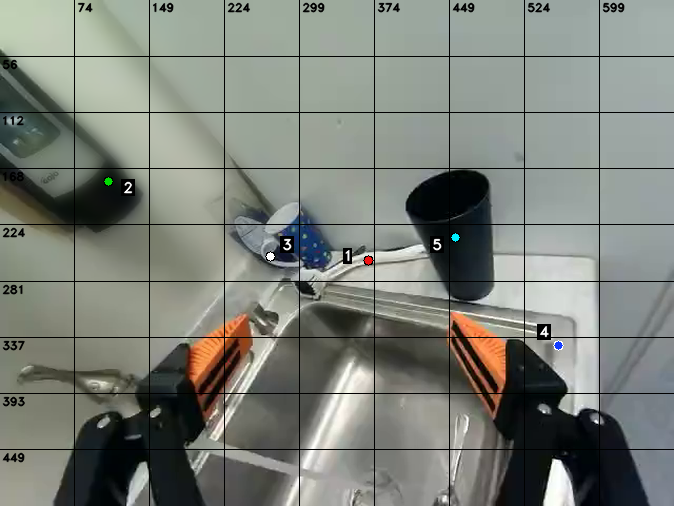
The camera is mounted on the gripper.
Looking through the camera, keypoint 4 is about 28.4 centimeters away.
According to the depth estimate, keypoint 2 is 34.3 centimeters from the camera.
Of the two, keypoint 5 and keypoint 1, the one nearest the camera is keypoint 5.
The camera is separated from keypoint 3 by 54.4 centimeters.
